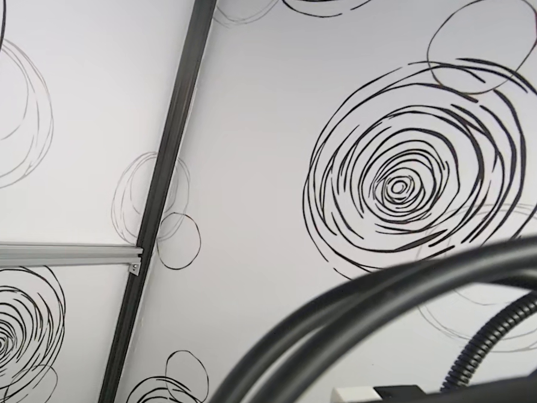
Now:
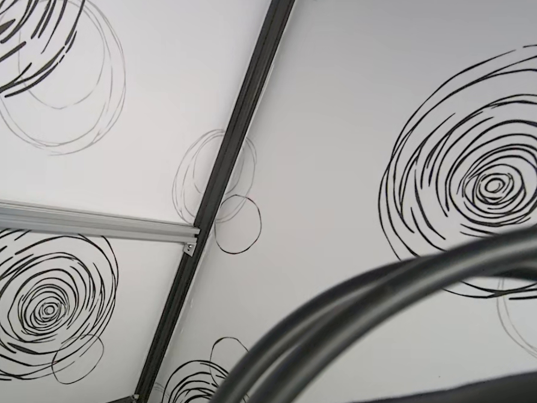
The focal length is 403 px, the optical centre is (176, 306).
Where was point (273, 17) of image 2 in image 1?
[192, 45]
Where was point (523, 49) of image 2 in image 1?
[408, 66]
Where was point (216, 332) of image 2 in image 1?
[169, 346]
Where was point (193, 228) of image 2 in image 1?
[136, 248]
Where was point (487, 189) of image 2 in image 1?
[393, 190]
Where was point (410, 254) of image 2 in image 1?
[336, 255]
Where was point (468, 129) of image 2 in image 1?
[372, 138]
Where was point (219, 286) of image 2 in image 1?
[167, 302]
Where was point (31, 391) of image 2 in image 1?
out of view
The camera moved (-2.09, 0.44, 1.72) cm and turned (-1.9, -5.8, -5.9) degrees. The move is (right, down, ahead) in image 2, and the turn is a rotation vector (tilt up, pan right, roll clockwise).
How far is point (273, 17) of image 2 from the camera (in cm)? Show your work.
Same point in image 1: (192, 45)
Lens distortion: small, but non-square pixels can throw off triangulation
Depth ≈ 74.2 cm
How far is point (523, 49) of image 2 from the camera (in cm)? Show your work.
Same point in image 1: (408, 66)
Lens distortion: small, but non-square pixels can throw off triangulation
Depth ≈ 52.9 cm
